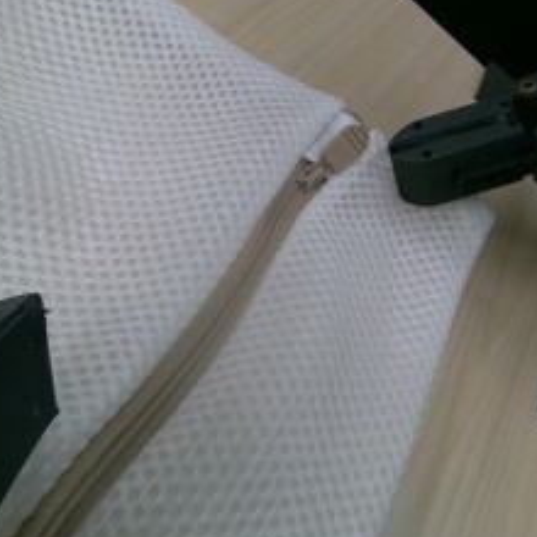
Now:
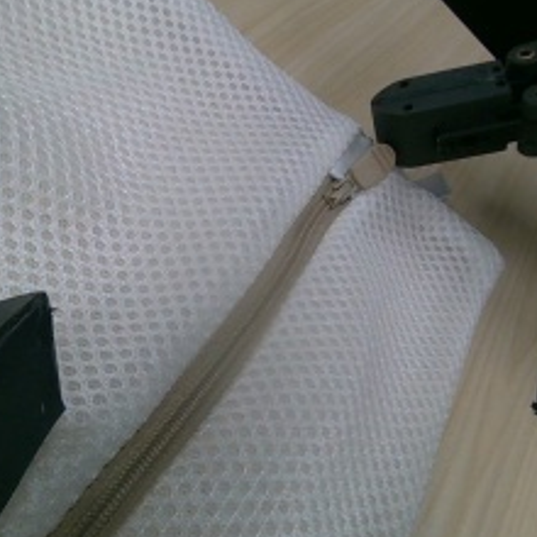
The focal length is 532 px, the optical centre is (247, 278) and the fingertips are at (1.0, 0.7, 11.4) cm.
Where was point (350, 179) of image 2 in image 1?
[323, 162]
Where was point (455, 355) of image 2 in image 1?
[434, 334]
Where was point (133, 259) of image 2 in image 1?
[113, 260]
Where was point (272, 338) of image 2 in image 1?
[246, 321]
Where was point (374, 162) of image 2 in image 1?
[346, 143]
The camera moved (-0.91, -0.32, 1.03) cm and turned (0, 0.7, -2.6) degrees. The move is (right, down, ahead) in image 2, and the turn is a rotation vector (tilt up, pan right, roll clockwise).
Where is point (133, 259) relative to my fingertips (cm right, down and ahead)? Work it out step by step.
In image 1: (113, 260)
Lens distortion: small
Corrected for the turn = (113, 260) rotated by (0, -0.7, 2.6) degrees = (107, 254)
Parallax in x = 107 - 133 = -26 px
Pixels from centre = 107 - 247 = -140 px
Depth = (focal length * move right - pixels from centre * move ahead) / parallax = (532 * (-0.91) - (-140) * 1.03) / (-26) = (-484.12 - (-144.2)) / (-26) = -339.92 / (-26) = 13.1 cm
Right of the camera = (x - centre x) * depth / focal length = (133 - 247) * 13.1 / 532 = -2.8 cm
Down from the camera = (y - centre y) * depth / focal length = (259 - 278) * 13.1 / 532 = -0.5 cm
Offset = (right, down, depth) - fingertips = (-2.8, -0.5, 13.1) - (1.0, 0.7, 11.4) = (-3.8, -1.2, 1.7) cm
Between the fingers? no
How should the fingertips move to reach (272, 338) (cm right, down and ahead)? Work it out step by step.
In image 1: (246, 321)
Lens distortion: small
Corrected for the turn = (246, 321) rotated by (0, -0.7, 2.6) degrees = (238, 321)
Parallax in x = 238 - 272 = -34 px
Pixels from centre = 238 - 247 = -9 px
Depth = (focal length * move right - pixels from centre * move ahead) / parallax = (532 * (-0.91) - (-9) * 1.03) / (-34) = (-484.12 - (-9.27)) / (-34) = -474.85 / (-34) = 14.0 cm
Right of the camera = (x - centre x) * depth / focal length = (272 - 247) * 14.0 / 532 = 0.7 cm
Down from the camera = (y - centre y) * depth / focal length = (338 - 278) * 14.0 / 532 = 1.6 cm
Offset = (right, down, depth) - fingertips = (0.7, 1.6, 14.0) - (1.0, 0.7, 11.4) = (-0.3, 0.9, 2.6) cm
Between the fingers? no
